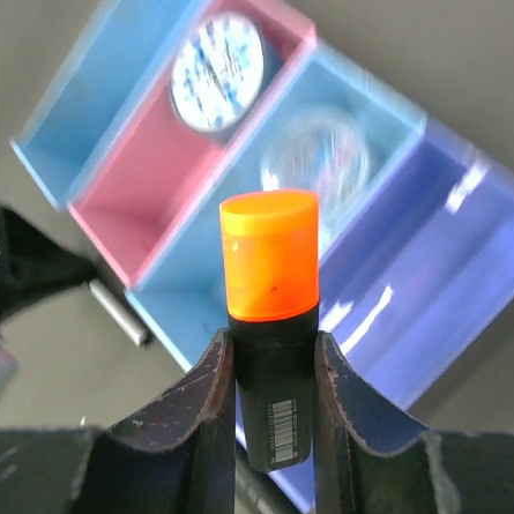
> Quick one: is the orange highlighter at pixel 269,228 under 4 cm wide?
yep
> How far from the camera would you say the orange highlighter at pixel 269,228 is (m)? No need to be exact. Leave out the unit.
0.11
